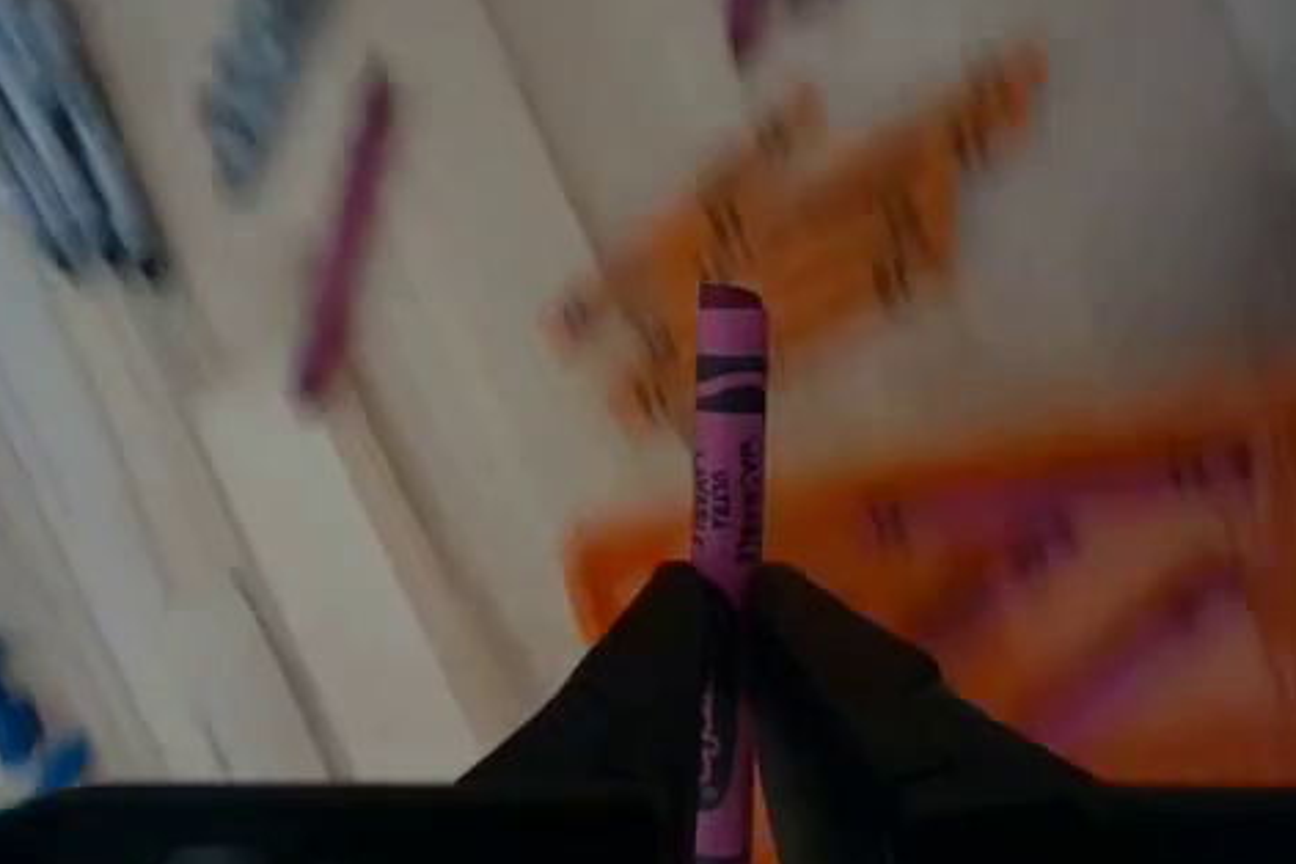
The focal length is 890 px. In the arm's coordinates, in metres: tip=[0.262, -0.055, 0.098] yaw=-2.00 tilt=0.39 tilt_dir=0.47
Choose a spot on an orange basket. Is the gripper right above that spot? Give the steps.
Orange basket: pixel (1286, 642)
Where the gripper would land: (842, 488)
Error right in the picture ~ 0.093 m
Error up in the picture ~ -0.031 m
Picture right, in the arm's axes = (cos(yaw), sin(yaw)) = (cos(-2.00), sin(-2.00)) = (-0.416, -0.909)
Picture up, in the arm's axes = (-sin(yaw), cos(yaw)) = (0.909, -0.416)
Move = error right * picture right + error up * picture up = 0.093 * (-0.416, -0.909) + (-0.031) * (0.909, -0.416) = (-0.067, -0.072) m
New position = tip + move = (0.262, -0.055) + (-0.067, -0.072) = (0.195, -0.127) m
Distance to move = sqrt((-0.067)**2 + (-0.072)**2) = 0.098 m
Lined up (within 0.02 m)? 0.098 >= 0.02, so no
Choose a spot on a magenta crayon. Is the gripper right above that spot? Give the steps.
Magenta crayon: pixel (736, 323)
Where the gripper would land: (842, 488)
Error right in the picture ~ 0.001 m
Error up in the picture ~ 0.034 m
Picture right, in the arm's axes = (cos(yaw), sin(yaw)) = (cos(-2.00), sin(-2.00)) = (-0.416, -0.909)
Picture up, in the arm's axes = (-sin(yaw), cos(yaw)) = (0.909, -0.416)
Move = error right * picture right + error up * picture up = 0.001 * (-0.416, -0.909) + 0.034 * (0.909, -0.416) = (0.030, -0.015) m
New position = tip + move = (0.262, -0.055) + (0.030, -0.015) = (0.292, -0.070) m
Distance to move = sqrt(0.030**2 + (-0.015)**2) = 0.034 m
Lined up (within 0.02 m)? 0.034 >= 0.02, so no
